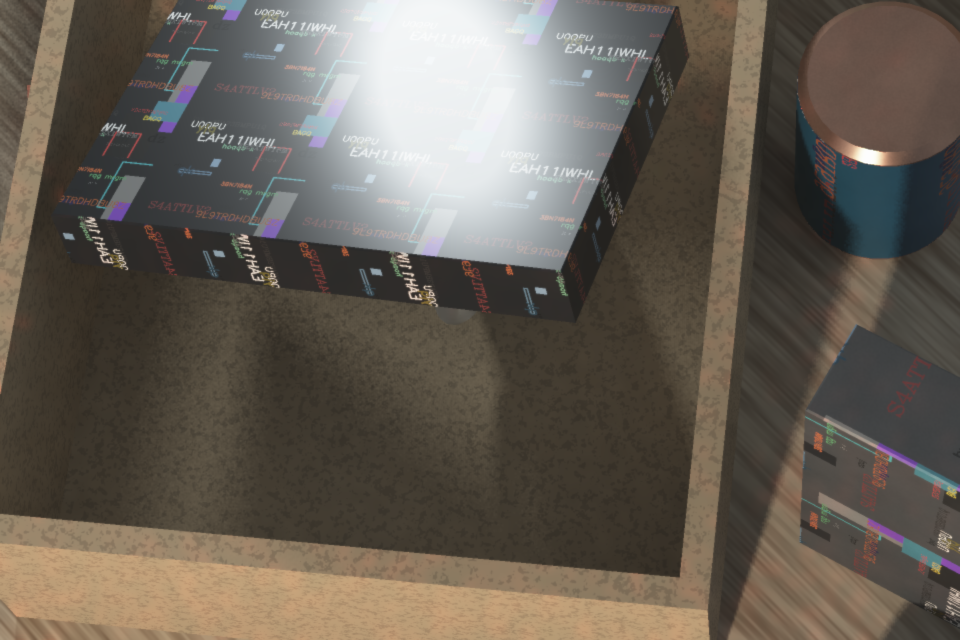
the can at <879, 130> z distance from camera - 117.4 cm
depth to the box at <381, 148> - 115.2 cm
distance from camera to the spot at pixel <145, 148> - 118.2 cm
